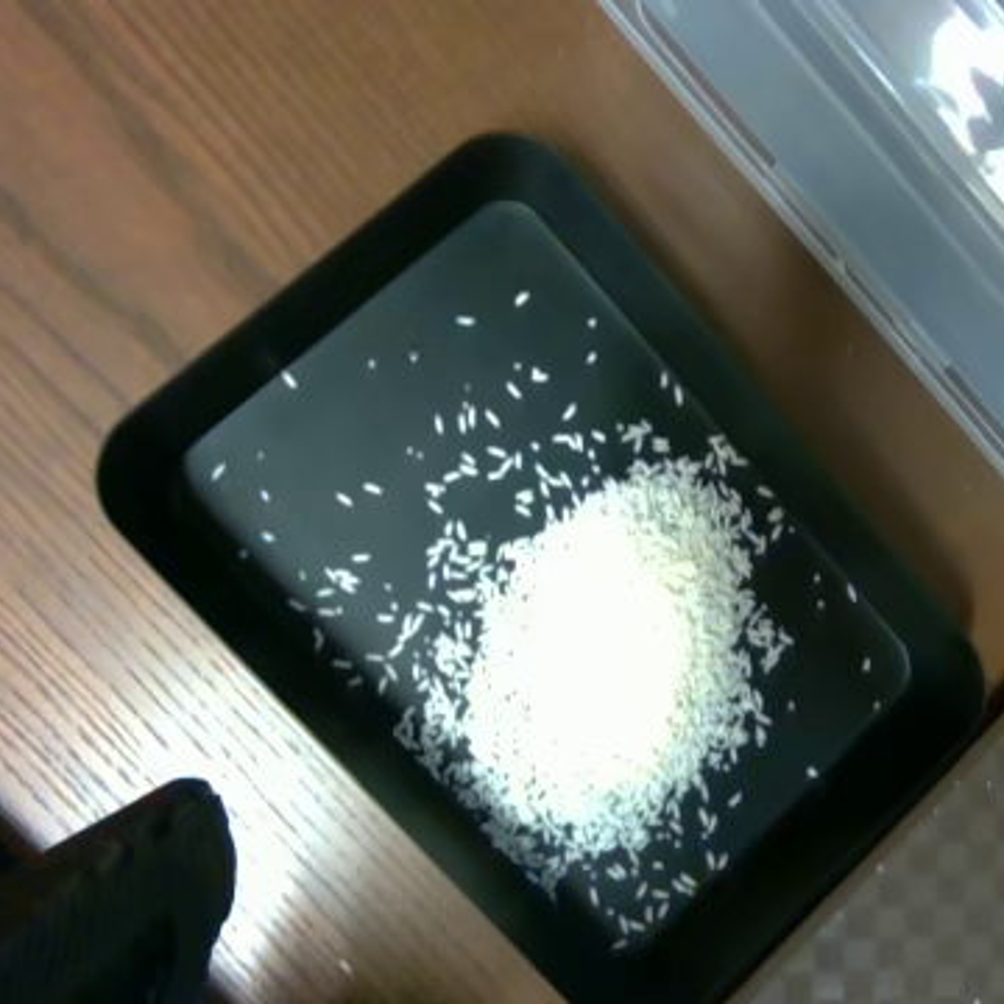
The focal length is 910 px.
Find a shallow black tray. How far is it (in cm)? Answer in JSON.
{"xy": [299, 408], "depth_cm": 32.5}
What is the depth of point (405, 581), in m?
0.33
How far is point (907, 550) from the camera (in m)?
0.36
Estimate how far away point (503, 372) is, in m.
0.34
